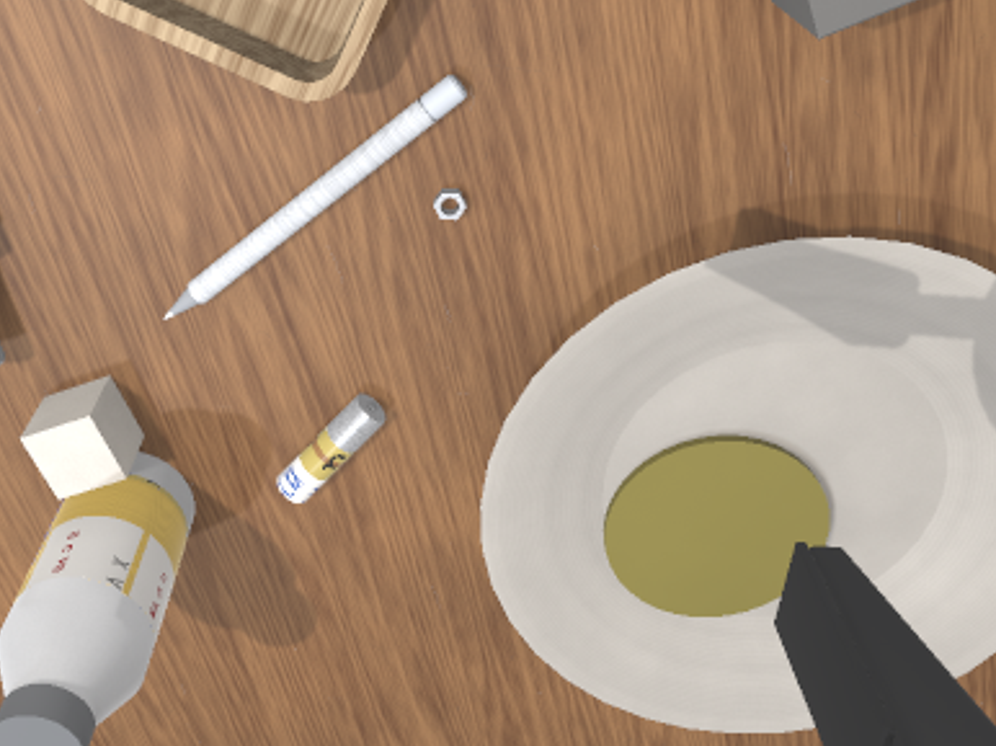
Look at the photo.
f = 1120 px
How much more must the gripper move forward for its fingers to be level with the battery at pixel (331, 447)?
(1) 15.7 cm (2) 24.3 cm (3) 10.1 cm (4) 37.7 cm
(2)

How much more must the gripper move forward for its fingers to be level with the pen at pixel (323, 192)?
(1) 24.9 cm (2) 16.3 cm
(1)

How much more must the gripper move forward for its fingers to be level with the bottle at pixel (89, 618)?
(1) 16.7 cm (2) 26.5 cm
(1)

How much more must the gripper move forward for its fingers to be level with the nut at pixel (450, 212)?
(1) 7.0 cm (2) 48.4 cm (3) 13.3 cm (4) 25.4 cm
(4)

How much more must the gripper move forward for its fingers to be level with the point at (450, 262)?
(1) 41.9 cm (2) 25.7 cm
(2)

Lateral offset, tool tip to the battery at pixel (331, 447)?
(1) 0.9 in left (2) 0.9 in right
(1)

